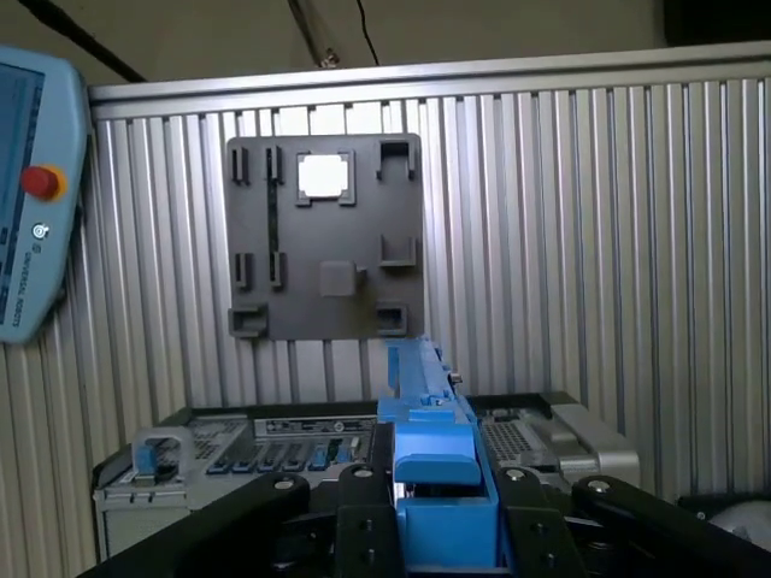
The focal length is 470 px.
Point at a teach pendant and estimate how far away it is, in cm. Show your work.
Position in the image: (30, 205)
Endpoints: (45, 54), (45, 318)
Size in the image = 318 - 54 = 264 px
True size ≈ 26.5 cm
Depth = focal length · true size / size in the image = 470 · 26.5 / 264 = 47.2 cm
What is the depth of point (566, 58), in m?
0.496
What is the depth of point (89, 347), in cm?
51.9
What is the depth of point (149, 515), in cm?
35.6
